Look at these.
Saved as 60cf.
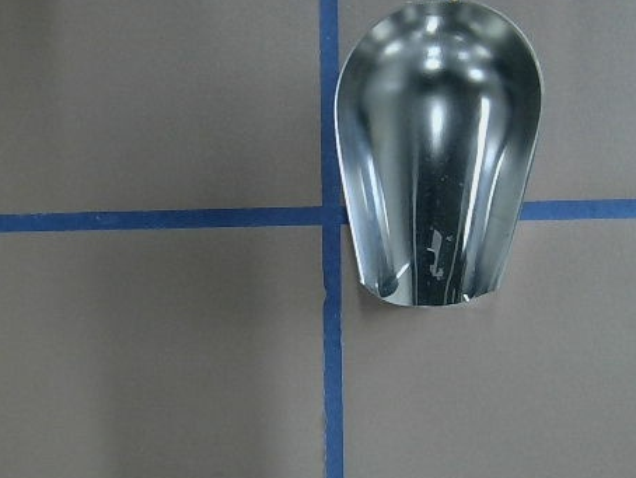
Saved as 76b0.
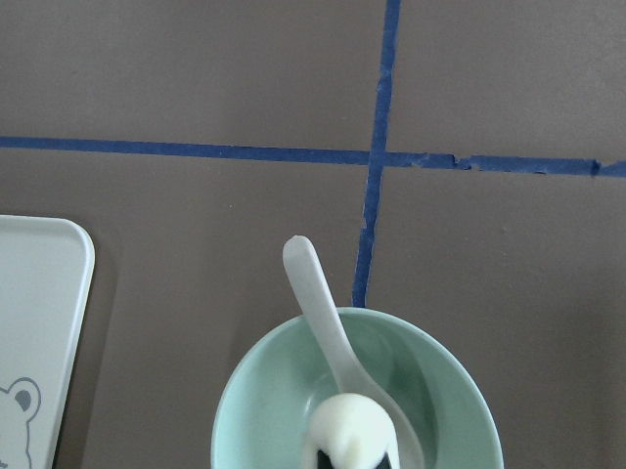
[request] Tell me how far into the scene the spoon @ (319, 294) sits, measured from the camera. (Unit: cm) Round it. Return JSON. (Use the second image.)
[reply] {"answer_cm": 23}
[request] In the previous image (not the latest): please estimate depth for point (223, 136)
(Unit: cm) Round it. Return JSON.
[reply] {"answer_cm": 35}
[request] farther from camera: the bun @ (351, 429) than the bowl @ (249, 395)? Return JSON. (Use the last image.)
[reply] {"answer": false}
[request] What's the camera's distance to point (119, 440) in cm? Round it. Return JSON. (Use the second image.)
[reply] {"answer_cm": 30}
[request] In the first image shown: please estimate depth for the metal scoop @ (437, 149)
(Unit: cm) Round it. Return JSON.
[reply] {"answer_cm": 31}
